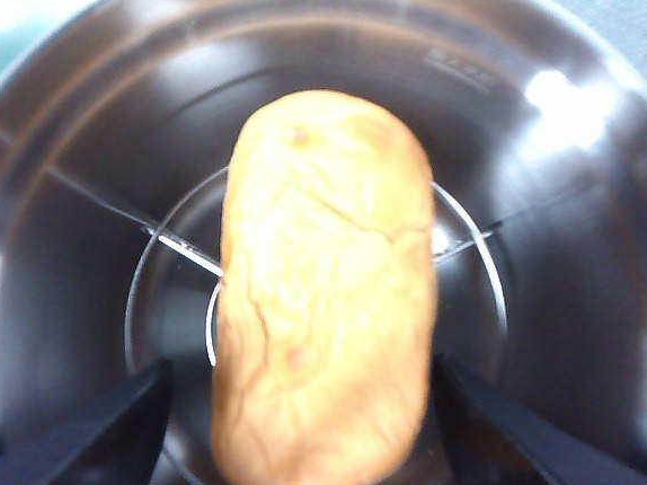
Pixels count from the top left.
Left/right offset of the potato with respect to the end effector?
0.3 centimetres right
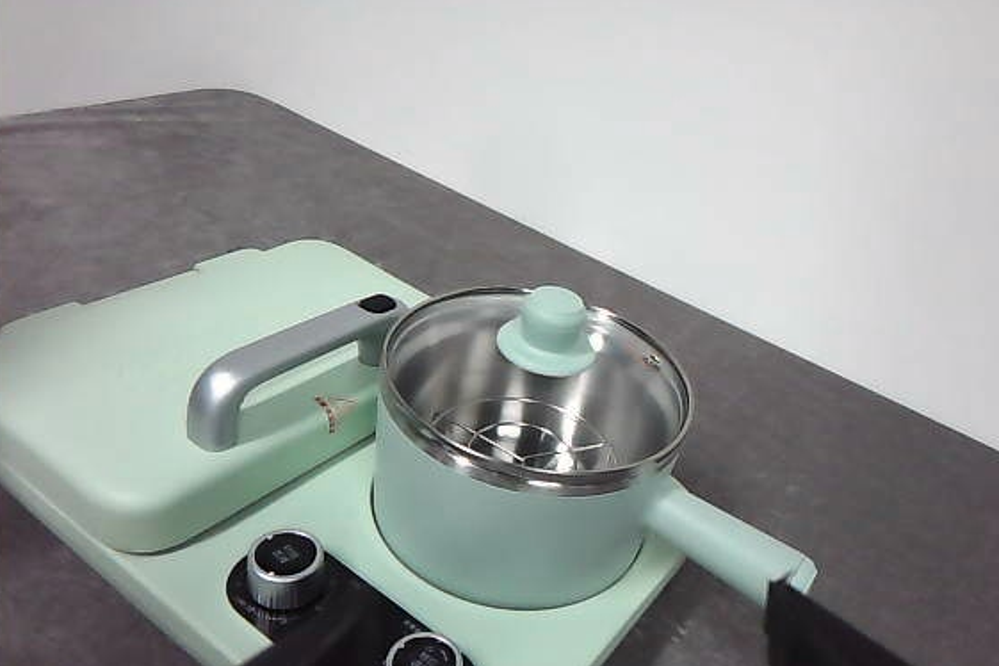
Left/right offset of the small mint-green steamer near [503, 503] with respect to the end effector?
3.1 centimetres left
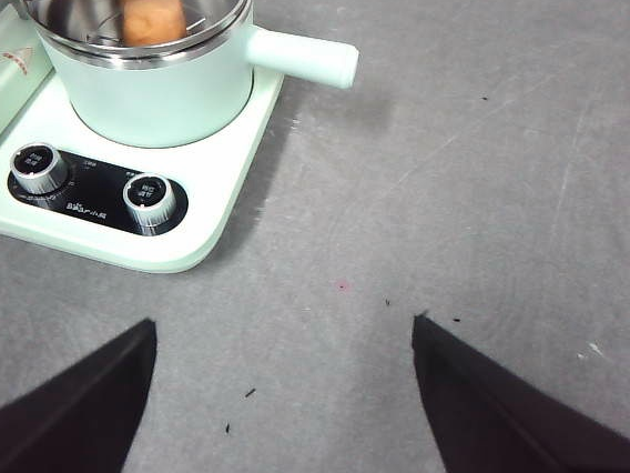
Left/right offset of the orange-brown potato near [151, 10] with respect to the end effector?
9.3 centimetres left
